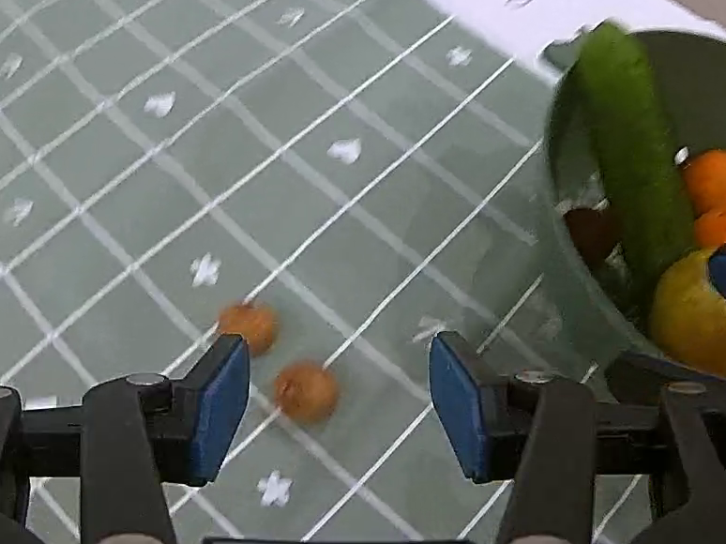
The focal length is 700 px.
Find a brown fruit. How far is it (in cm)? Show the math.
Pixel: (305, 392)
Edge pixels: (274, 392), (339, 392)
Size in the image = 339 - 274 = 65 px
True size ≈ 2.6 cm
Depth = focal length * true size / size in the image = 700 * 2.6 / 65 = 28.0 cm
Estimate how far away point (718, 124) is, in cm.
34.6
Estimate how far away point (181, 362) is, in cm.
29.8
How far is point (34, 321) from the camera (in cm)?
30.1
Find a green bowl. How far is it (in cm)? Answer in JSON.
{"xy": [721, 96], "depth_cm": 33.7}
